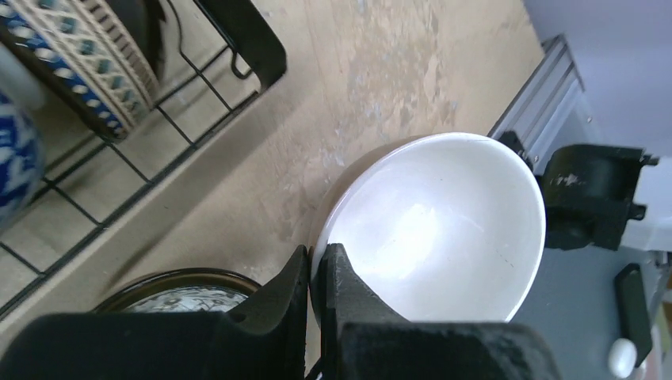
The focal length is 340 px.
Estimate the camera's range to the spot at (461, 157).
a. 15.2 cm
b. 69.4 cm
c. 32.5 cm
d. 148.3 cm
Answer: a.
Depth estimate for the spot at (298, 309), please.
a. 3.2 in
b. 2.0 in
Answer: a.
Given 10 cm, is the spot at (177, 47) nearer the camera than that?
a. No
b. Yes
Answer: a.
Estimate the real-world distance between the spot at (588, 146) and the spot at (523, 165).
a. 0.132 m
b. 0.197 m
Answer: b.
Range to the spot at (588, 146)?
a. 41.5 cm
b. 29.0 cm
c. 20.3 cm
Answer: b.
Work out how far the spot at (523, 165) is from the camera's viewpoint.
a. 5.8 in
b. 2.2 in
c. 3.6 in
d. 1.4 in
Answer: a.
